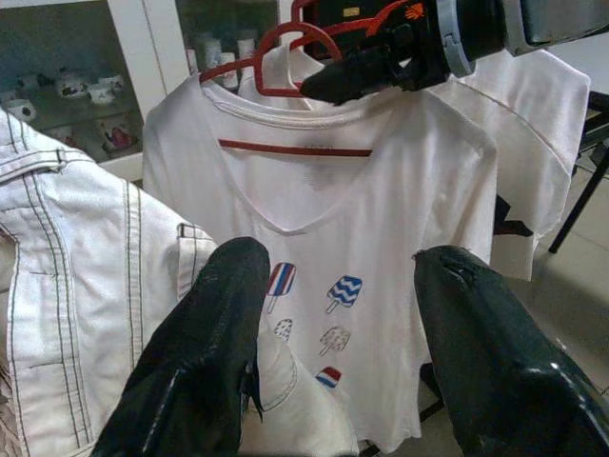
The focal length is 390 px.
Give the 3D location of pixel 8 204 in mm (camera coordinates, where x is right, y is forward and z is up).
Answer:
(-184, 234, 15)

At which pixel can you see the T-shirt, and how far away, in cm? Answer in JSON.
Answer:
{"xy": [381, 210], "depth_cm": 38.3}

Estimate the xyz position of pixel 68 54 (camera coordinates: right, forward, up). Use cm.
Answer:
(-50.3, 79.9, 36.5)

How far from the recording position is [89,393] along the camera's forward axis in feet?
0.885

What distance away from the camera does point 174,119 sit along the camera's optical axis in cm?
39.9

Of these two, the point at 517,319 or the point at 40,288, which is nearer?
the point at 517,319

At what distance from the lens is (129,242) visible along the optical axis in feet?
0.804

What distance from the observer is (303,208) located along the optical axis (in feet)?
1.340

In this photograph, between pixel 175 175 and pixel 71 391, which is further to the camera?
pixel 175 175

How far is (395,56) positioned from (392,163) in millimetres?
115

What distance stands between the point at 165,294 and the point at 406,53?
0.229m

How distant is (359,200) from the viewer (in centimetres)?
38.4

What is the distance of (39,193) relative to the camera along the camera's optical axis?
234 mm

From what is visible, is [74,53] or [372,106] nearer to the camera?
[372,106]

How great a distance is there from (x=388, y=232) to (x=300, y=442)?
222 mm

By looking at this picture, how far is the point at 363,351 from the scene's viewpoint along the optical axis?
47.0 cm

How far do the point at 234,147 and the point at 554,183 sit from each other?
1.133ft

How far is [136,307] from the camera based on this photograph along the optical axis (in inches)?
10.32
